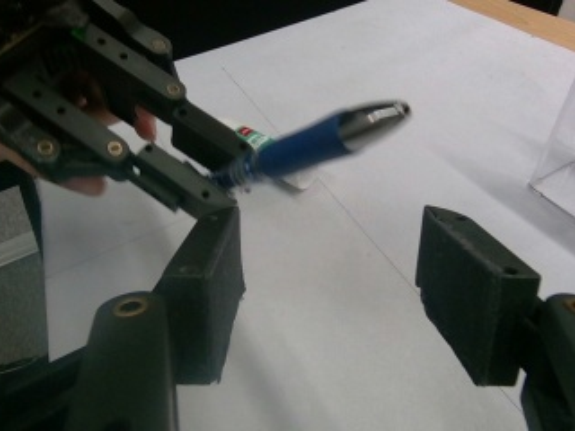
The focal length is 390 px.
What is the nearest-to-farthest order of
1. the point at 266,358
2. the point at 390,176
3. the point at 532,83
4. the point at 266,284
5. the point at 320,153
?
the point at 320,153
the point at 266,358
the point at 266,284
the point at 390,176
the point at 532,83

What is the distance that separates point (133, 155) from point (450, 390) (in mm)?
175

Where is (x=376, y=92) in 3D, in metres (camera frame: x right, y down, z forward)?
(0.084, -0.116, 0.364)

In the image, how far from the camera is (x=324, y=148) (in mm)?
95

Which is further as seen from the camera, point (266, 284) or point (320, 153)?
point (266, 284)

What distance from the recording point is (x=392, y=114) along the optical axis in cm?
8.5

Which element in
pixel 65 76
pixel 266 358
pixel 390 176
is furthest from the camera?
pixel 390 176

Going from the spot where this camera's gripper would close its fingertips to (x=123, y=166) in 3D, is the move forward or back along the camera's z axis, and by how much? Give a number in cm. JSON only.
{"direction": "forward", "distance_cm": 2.9}

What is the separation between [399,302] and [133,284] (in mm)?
163

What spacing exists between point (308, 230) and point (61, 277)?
0.544 ft

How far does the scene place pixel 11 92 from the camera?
135mm

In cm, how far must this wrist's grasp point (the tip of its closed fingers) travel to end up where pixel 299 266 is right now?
13.4

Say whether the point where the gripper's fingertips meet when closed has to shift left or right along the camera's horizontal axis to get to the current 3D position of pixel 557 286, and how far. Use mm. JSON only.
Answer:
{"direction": "right", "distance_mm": 139}

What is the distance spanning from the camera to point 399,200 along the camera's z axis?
0.270 metres

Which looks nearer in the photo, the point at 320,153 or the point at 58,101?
the point at 320,153

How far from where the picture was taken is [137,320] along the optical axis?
0.067 m

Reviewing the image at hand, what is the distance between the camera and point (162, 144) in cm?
34.6

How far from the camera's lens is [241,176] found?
0.450ft

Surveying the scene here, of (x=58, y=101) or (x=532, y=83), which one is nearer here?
(x=58, y=101)

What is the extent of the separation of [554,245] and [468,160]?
0.284 feet

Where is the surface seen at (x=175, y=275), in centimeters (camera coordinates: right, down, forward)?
(-2.1, 1.1, 7.3)

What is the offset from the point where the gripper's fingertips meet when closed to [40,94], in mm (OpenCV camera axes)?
(-99, -49, 27)

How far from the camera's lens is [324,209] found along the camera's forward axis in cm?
27.3

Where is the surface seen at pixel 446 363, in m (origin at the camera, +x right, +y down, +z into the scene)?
(0.079, 0.074, 0.192)

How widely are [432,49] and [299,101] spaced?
161mm

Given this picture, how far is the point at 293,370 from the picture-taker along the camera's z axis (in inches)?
7.87

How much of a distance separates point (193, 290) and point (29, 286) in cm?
134.0
